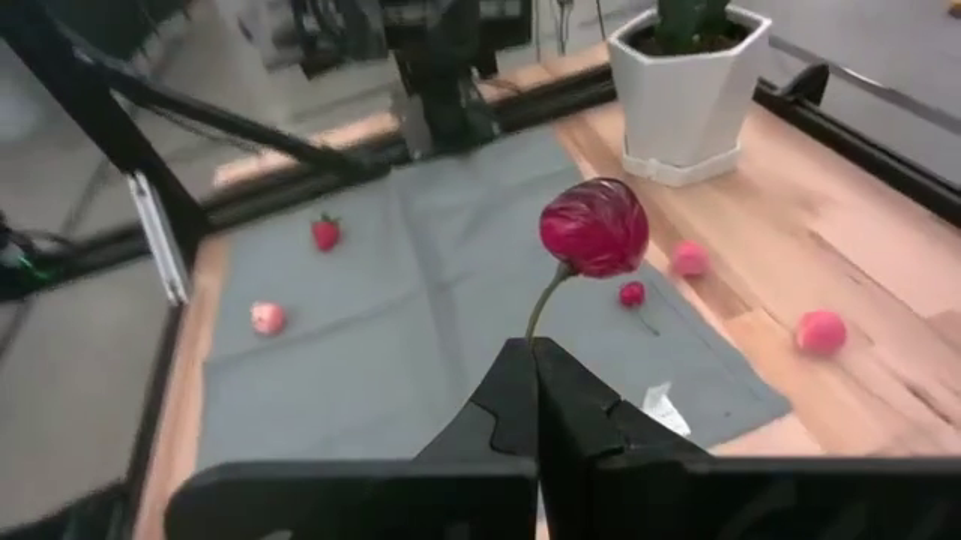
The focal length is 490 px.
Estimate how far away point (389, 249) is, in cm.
54.1
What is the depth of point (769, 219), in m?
0.466
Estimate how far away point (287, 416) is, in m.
0.418
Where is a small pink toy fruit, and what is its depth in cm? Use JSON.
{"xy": [819, 335], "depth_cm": 35.7}
